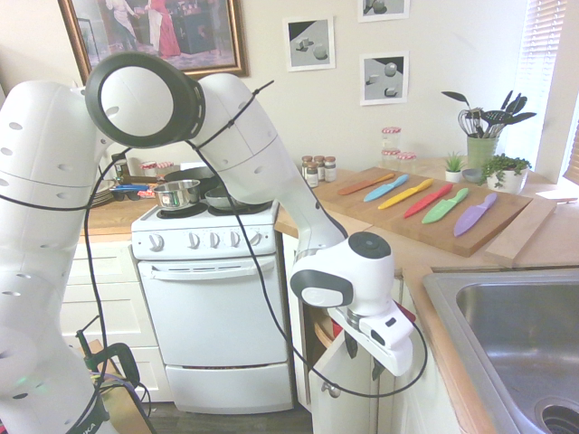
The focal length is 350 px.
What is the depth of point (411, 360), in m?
0.63
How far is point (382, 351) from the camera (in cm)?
64.6
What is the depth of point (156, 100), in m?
0.36
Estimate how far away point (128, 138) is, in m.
0.37
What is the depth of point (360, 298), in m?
0.60
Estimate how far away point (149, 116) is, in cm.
36.0
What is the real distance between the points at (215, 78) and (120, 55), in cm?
12.4
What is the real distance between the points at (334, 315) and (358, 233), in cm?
24.4
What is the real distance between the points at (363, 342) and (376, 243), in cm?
23.6
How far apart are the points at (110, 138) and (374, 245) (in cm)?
39.8
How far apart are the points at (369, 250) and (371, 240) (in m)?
0.03
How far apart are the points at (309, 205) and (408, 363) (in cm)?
33.1
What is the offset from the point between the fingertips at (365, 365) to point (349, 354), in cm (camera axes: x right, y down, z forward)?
-3.1, -1.7, 1.6
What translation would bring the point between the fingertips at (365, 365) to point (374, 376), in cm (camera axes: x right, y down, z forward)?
1.0, 0.5, -4.1
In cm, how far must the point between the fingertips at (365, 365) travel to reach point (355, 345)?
4.5
